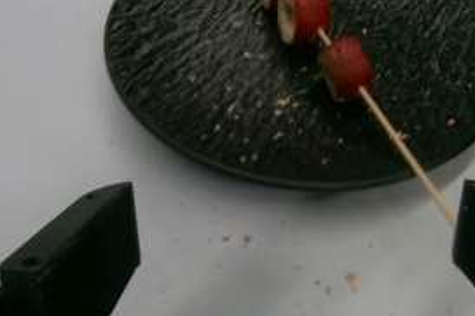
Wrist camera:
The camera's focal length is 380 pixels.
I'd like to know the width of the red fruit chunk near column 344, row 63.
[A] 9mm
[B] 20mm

[B] 20mm

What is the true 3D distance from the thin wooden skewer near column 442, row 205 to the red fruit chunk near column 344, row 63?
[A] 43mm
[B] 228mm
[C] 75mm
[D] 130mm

[C] 75mm

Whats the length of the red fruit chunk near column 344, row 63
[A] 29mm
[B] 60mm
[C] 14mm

[A] 29mm

